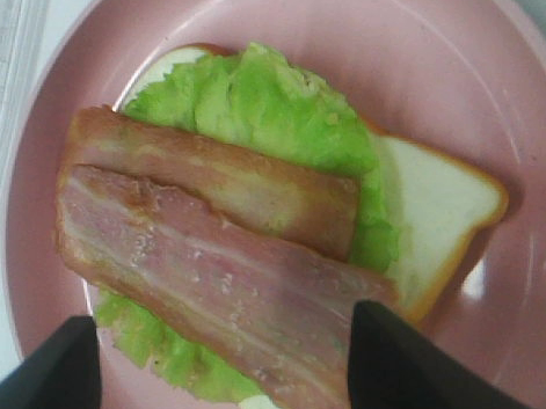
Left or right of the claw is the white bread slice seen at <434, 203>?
Right
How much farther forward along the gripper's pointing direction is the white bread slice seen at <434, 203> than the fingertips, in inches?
2.0in
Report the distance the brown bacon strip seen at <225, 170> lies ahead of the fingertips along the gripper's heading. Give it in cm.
8.0cm
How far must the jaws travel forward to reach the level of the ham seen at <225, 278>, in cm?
6.0cm
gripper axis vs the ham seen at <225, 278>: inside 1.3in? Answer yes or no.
Yes
